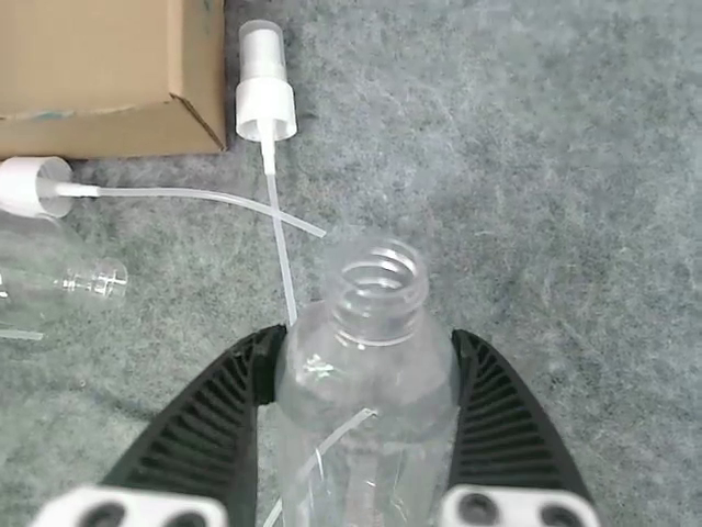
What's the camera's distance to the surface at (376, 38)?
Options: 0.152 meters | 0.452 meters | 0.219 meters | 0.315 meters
0.219 meters
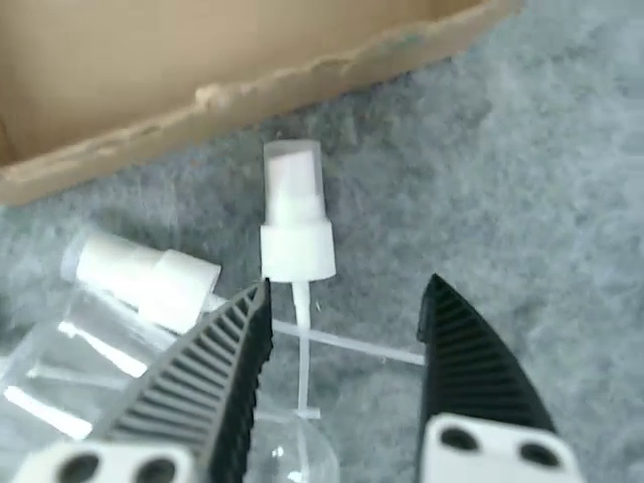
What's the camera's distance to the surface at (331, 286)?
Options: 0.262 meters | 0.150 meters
0.150 meters
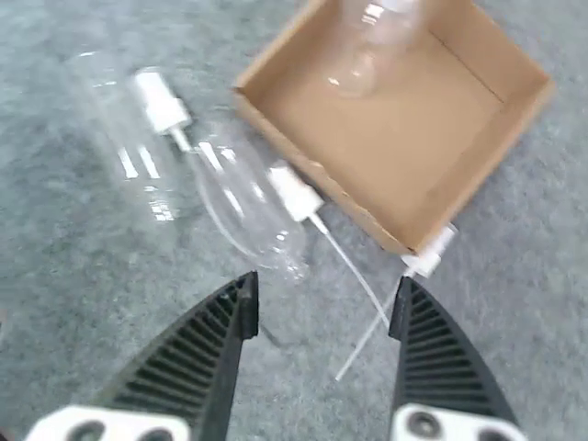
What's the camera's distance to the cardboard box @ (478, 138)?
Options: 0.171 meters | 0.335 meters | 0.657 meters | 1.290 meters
0.335 meters
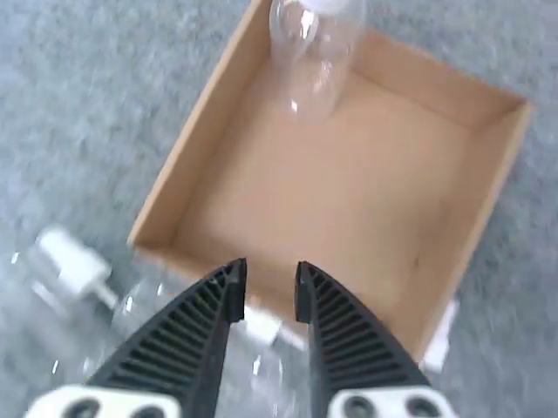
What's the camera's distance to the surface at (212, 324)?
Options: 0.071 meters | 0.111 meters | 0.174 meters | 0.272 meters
0.111 meters
